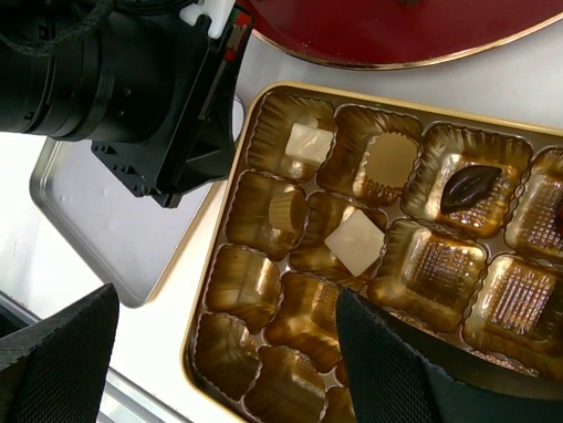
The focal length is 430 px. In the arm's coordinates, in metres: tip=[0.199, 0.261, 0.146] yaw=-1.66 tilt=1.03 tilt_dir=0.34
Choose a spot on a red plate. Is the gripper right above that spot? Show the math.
Red plate: at (334, 23)
Going straight down, the gripper lands at: (324, 287)
Offset right in the picture ≈ -0.009 m (measured in the arm's xy plane; from this camera angle, the point appears right of the landing spot)
Offset up in the picture ≈ 0.156 m
Picture right, in the arm's axes = (cos(yaw), sin(yaw)) = (cos(-1.66), sin(-1.66)) = (-0.089, -0.996)
Picture up, in the arm's axes = (-sin(yaw), cos(yaw)) = (0.996, -0.089)
Move = offset right * picture right + offset up * picture up = -0.009 * (-0.089, -0.996) + 0.156 * (0.996, -0.089) = (0.156, -0.005) m
Goal = tip + move = (0.199, 0.261) + (0.156, -0.005) = (0.355, 0.256) m
Length of the move = sqrt(0.156^2 + (-0.005)^2) = 0.156 m
Lined up (within 0.02 m)? 0.156 >= 0.02, so no
